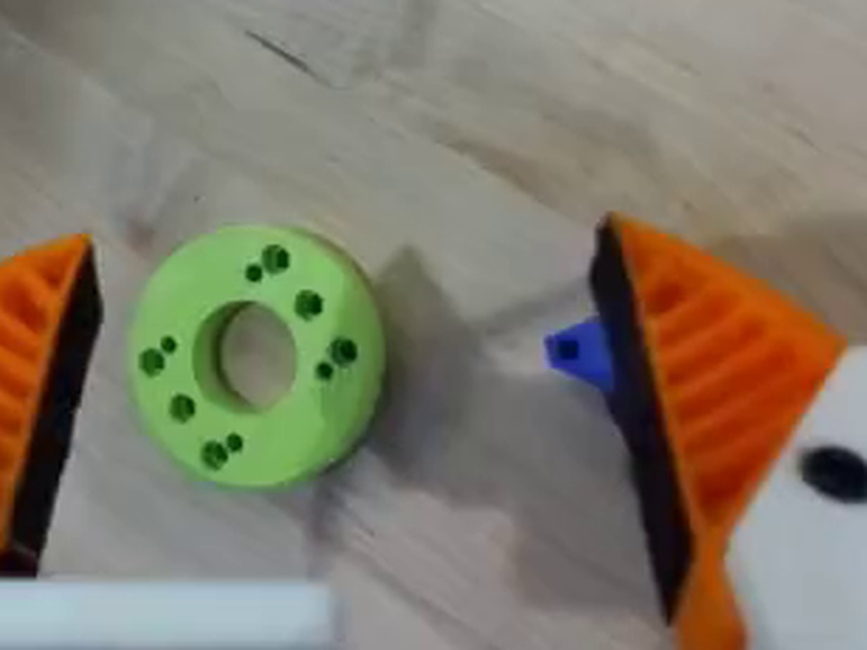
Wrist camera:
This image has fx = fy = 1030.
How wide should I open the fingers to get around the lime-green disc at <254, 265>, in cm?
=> 9.0
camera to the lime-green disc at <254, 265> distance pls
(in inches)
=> 13.8
